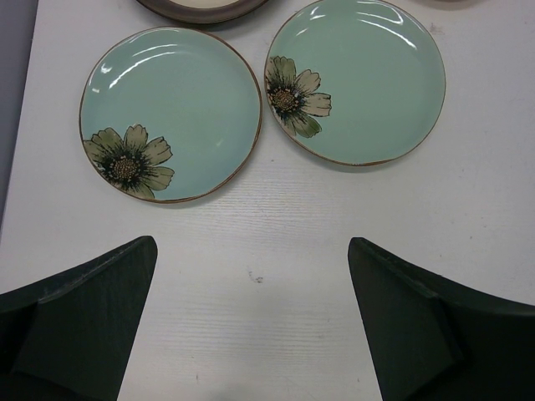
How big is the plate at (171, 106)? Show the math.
Physical size ≈ 19.6 cm
Edges: (80, 106), (260, 124)
Size in the image = √((260 − 80)² + (124 − 106)²) = 181 px
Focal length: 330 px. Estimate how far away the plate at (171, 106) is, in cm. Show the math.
Distance = focal length × physical size ÷ size in the image = 330 × 19.6 ÷ 181 = 35.7 cm
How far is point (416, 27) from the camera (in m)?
0.370
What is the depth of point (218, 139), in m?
0.356
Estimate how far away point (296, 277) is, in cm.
34.1
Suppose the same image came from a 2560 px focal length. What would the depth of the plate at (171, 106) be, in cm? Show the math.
Distance = focal length × physical size ÷ size in the image = 2560 × 19.6 ÷ 181 = 277.2 cm
